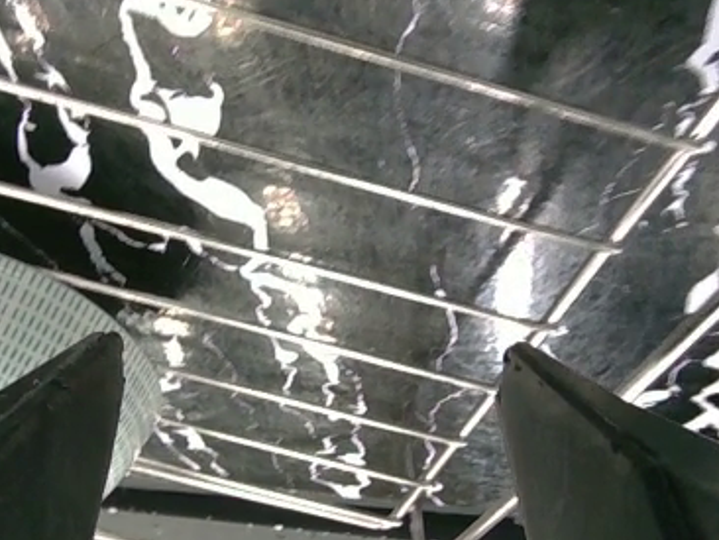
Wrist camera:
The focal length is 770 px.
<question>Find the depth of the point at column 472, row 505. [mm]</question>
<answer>It's about 319 mm away.</answer>
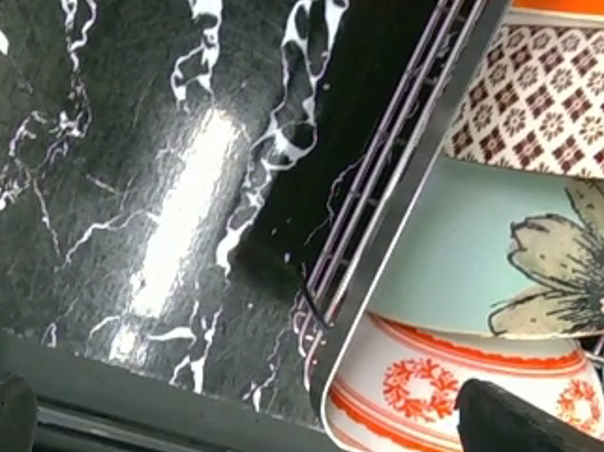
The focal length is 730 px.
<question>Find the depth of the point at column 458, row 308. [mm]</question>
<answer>It's about 247 mm away.</answer>
